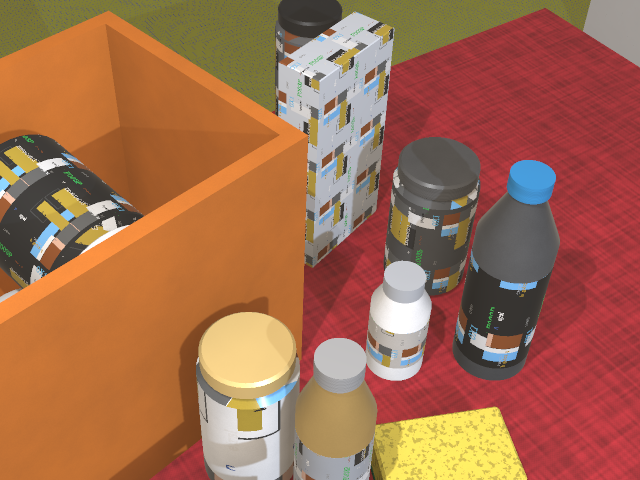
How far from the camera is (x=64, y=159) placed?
0.625 m

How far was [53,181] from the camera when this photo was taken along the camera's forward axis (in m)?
0.602

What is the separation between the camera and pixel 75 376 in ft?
1.755

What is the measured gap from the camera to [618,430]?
0.700 metres

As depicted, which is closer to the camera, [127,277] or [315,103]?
[127,277]

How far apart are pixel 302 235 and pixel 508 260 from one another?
5.52 inches

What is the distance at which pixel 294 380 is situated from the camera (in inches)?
23.11

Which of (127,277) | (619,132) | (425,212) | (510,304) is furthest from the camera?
(619,132)

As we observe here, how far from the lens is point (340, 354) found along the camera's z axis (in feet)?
1.774

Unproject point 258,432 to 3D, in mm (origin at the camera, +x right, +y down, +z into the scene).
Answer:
(-38, 120, 590)

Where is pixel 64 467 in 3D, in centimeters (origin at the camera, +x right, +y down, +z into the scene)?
(-15.4, 13.8, 57.3)

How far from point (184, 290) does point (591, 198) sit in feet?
1.525

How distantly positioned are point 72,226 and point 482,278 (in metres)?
0.281

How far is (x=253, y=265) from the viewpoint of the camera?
2.017 ft

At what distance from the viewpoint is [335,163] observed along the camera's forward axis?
2.472ft

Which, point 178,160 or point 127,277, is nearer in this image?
point 127,277

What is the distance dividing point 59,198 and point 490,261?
0.288m

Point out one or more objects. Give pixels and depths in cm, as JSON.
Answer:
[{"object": "jar", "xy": [433, 210], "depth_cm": 71.6}, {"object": "bottle", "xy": [398, 322], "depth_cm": 68.0}]
